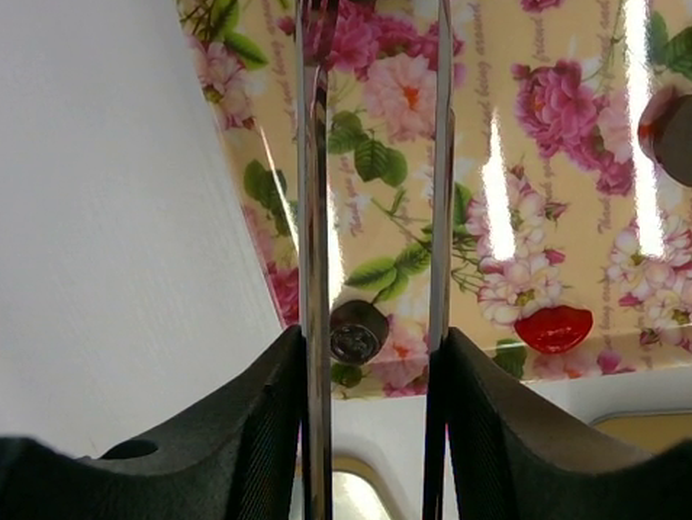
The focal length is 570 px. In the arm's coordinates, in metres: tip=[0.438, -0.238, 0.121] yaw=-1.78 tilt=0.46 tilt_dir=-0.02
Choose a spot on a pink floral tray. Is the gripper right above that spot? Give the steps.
Pink floral tray: at (582, 18)
Where the gripper would land: (397, 217)
Error right in the picture ≈ 0.063 m
Error up in the picture ≈ 0.077 m
Picture right, in the arm's axes = (cos(yaw), sin(yaw)) = (cos(-1.78), sin(-1.78)) = (-0.208, -0.978)
Picture up, in the arm's axes = (-sin(yaw), cos(yaw)) = (0.978, -0.208)
Move = error right × picture right + error up × picture up = 0.063 × (-0.208, -0.978) + 0.077 × (0.978, -0.208) = (0.062, -0.078) m
Goal = tip + move = (0.438, -0.238) + (0.062, -0.078) = (0.500, -0.316) m
Length of the move = √(0.062² + (-0.078)²) = 0.100 m
Lined up (within 0.02 m)? 0.100 ≥ 0.02, so no
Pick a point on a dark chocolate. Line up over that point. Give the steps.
Dark chocolate: at (682, 131)
Where the gripper would land: (397, 217)
Error right in the picture ≈ 0.102 m
Error up in the picture ≈ 0.041 m
Picture right, in the arm's axes = (cos(yaw), sin(yaw)) = (cos(-1.78), sin(-1.78)) = (-0.208, -0.978)
Picture up, in the arm's axes = (-sin(yaw), cos(yaw)) = (0.978, -0.208)
Move = error right × picture right + error up × picture up = 0.102 × (-0.208, -0.978) + 0.041 × (0.978, -0.208) = (0.019, -0.108) m
Goal = tip + move = (0.438, -0.238) + (0.019, -0.108) = (0.457, -0.346) m
Length of the move = √(0.019² + (-0.108)²) = 0.110 m
Lined up to begin with (within 0.02 m)? 0.110 ≥ 0.02, so no
